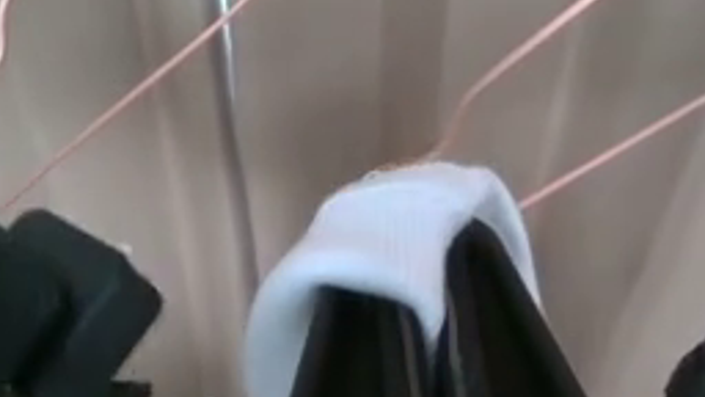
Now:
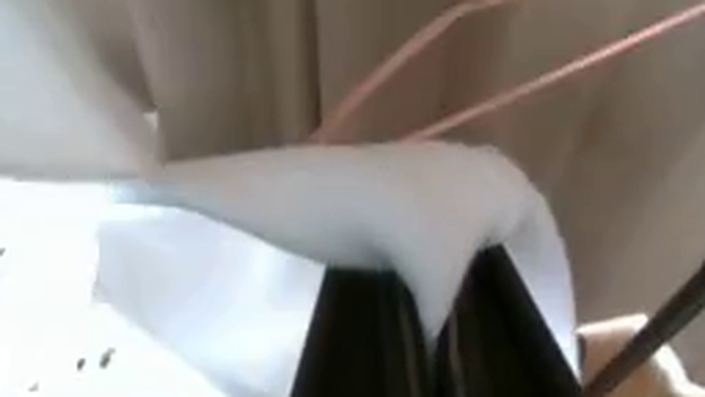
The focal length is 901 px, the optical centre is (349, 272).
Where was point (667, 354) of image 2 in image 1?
out of view
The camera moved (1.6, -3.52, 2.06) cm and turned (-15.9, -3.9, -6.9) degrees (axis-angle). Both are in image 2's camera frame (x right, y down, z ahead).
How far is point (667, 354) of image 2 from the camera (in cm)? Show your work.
In image 1: out of view, so can't triangulate
Depth ≈ 133.8 cm
